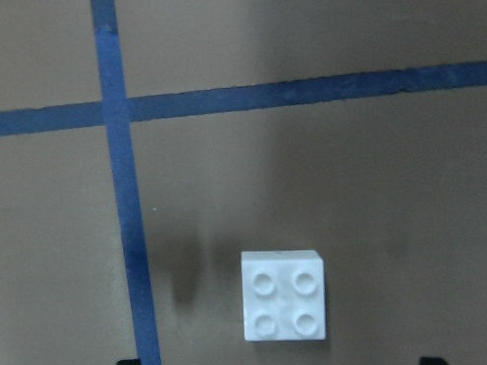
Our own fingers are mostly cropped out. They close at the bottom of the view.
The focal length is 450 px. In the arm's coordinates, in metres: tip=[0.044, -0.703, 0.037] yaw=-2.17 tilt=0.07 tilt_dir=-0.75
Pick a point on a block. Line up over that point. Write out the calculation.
Block: pixel (282, 281)
Going straight down, the gripper lands at: (278, 344)
Gap right in the image ~ 0.001 m
Gap up in the image ~ 0.025 m
Image right, in the arm's axes = (cos(yaw), sin(yaw)) = (cos(-2.17), sin(-2.17)) = (-0.564, -0.826)
Image up, in the arm's axes = (-sin(yaw), cos(yaw)) = (0.826, -0.564)
Move = gap right * image right + gap up * image up = 0.001 * (-0.564, -0.826) + 0.025 * (0.826, -0.564) = (0.020, -0.015) m
New position = tip + move = (0.044, -0.703) + (0.020, -0.015) = (0.064, -0.718) m
Distance to move = sqrt(0.020**2 + (-0.015)**2) = 0.025 m
Lined up before moving (within 0.02 m)? 0.025 >= 0.02, so no
